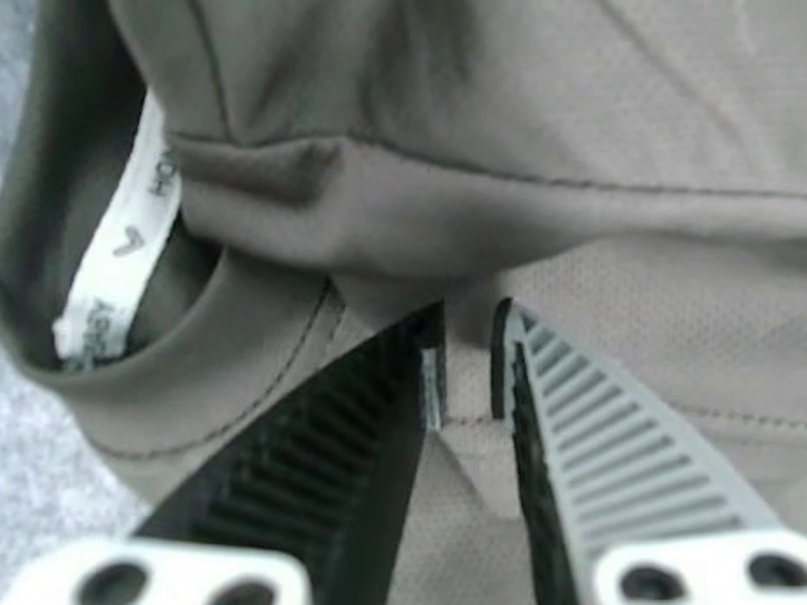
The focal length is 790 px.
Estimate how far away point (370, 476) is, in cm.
9.4
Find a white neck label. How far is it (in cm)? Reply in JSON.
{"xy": [135, 225], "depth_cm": 12.9}
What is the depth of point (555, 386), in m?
0.104
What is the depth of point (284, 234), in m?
0.125
